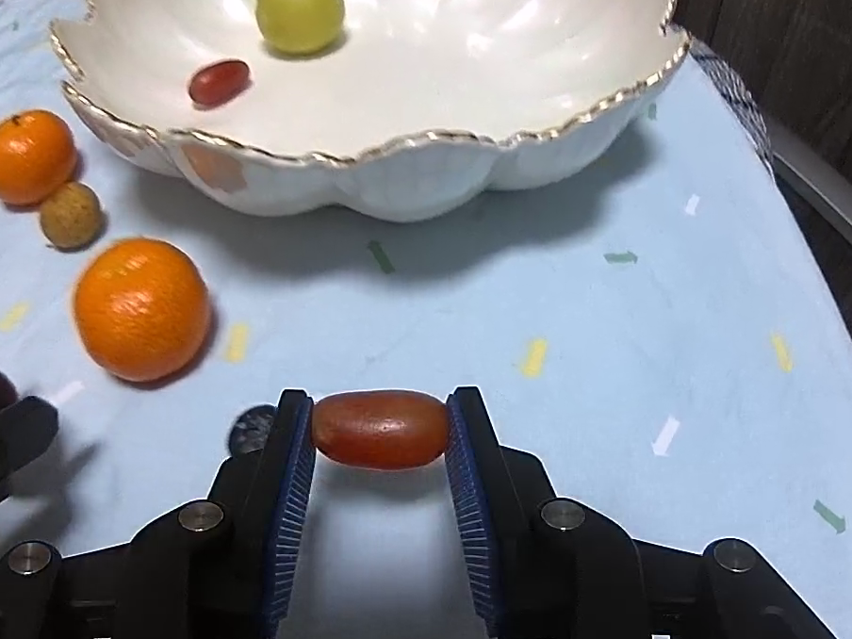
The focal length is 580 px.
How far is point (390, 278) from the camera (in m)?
0.203
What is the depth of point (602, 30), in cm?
25.9
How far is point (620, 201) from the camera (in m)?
0.225
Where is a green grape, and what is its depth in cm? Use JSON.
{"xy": [299, 10], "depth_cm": 27.2}
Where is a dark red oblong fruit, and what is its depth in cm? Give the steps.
Pixel: (387, 431)
Endpoints: (379, 390), (379, 469)
Size in pixels = 469 - 390 = 79 px
Real size ~ 1.6 cm
Distance from the camera = focal length * real size / size in pixels = 580 * 1.6 / 79 = 11.7 cm
